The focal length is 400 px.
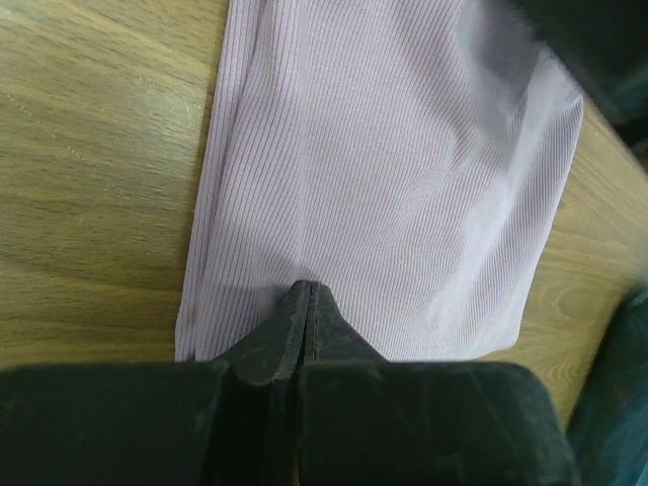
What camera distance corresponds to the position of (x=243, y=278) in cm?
13.2

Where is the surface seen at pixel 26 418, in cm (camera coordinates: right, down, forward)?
(-2.4, 1.4, 3.2)

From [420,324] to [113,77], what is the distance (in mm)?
165

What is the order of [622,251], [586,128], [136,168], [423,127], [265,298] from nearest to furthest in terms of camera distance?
1. [136,168]
2. [265,298]
3. [423,127]
4. [586,128]
5. [622,251]

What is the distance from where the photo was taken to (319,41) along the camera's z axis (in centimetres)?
12.8

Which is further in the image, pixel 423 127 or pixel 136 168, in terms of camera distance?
pixel 423 127

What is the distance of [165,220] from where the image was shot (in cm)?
11.6

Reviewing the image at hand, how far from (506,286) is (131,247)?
202mm

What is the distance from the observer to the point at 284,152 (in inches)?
5.02

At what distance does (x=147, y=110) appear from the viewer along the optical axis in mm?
104

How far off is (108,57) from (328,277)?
0.334 ft

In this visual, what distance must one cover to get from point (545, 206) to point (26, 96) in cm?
24.1

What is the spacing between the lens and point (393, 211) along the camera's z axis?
168mm

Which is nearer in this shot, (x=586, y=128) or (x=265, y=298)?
(x=265, y=298)

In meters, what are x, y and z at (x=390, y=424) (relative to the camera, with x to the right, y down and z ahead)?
(0.005, 0.014, 0.031)

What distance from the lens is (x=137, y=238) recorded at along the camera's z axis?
112 mm

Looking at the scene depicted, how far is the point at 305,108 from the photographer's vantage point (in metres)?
0.130

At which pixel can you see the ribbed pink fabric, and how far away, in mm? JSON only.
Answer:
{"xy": [405, 172], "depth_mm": 164}
